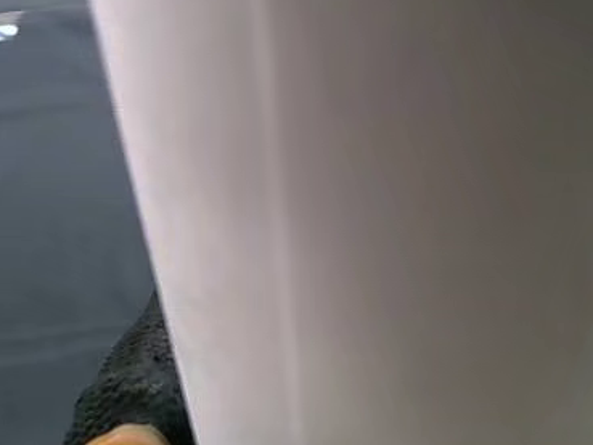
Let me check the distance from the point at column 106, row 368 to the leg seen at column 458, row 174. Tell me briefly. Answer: Somewhere around 0.043 metres.
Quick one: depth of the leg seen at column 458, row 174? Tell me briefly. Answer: 0.049 metres from the camera.
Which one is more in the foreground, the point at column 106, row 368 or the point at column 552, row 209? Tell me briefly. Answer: The point at column 552, row 209 is closer to the camera.
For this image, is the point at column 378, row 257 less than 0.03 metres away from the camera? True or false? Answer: False.
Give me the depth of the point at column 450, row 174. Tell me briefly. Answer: Depth: 0.049 metres.
